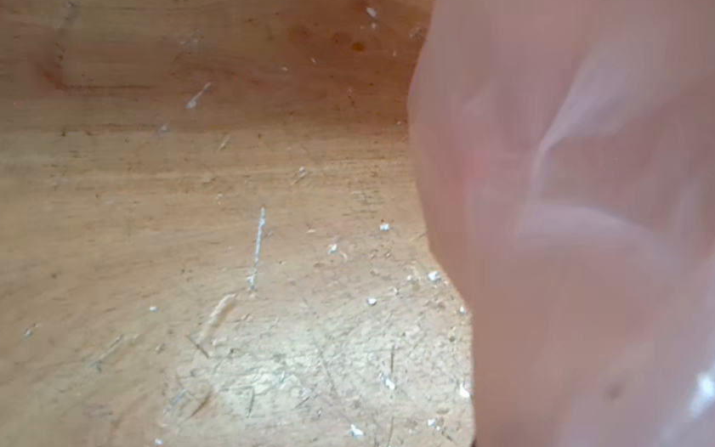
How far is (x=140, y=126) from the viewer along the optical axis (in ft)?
0.558

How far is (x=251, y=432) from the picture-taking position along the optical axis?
0.197 metres

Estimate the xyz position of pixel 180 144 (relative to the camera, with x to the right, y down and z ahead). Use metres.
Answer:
(-0.046, -0.022, 0.172)

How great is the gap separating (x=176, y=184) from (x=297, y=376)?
0.066 metres

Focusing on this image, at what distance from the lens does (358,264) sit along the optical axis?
7.44 inches

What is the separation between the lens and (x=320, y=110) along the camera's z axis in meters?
0.175

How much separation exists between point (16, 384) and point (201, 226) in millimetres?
56

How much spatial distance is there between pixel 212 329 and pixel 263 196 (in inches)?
1.51

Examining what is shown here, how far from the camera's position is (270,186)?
0.586ft

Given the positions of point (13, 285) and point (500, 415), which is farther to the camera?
point (13, 285)

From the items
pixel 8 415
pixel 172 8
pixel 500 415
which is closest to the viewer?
pixel 500 415

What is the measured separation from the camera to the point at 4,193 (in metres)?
0.170

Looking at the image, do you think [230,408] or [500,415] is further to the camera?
[230,408]

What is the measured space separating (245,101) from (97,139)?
3.7 centimetres

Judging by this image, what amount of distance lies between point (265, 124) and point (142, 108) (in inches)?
1.21

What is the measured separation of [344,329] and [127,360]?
58 mm

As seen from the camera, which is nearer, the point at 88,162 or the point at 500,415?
the point at 500,415

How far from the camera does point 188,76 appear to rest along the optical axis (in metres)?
0.168

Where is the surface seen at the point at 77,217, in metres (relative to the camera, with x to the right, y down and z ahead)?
(-0.070, -0.003, 0.174)

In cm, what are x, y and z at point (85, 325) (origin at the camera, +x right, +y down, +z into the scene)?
(-6.9, 2.3, 18.2)

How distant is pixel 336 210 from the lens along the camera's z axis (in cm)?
18.3

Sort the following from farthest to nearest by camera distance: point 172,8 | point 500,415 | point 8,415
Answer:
point 8,415
point 172,8
point 500,415

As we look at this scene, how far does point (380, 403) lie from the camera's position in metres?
0.202
